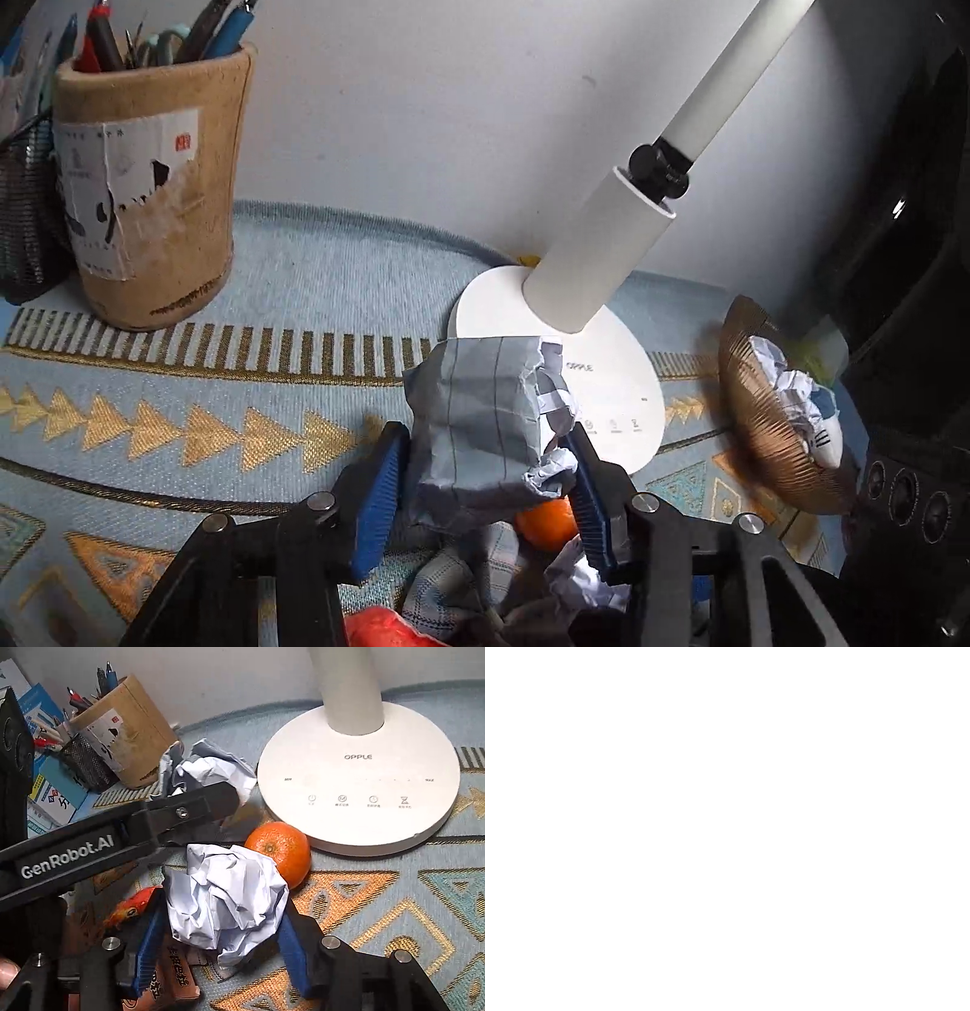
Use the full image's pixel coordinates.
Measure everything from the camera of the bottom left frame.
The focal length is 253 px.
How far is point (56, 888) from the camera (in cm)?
6.3
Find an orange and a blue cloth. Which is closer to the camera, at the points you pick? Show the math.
Orange: at (282, 852), depth ≈ 12.4 cm
Blue cloth: at (419, 907), depth ≈ 9.5 cm
Comparison: 9.5 < 12.4
Closer to the camera: blue cloth
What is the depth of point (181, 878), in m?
0.106
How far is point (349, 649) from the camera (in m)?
0.113
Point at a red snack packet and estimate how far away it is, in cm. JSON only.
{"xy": [170, 981], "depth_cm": 11.0}
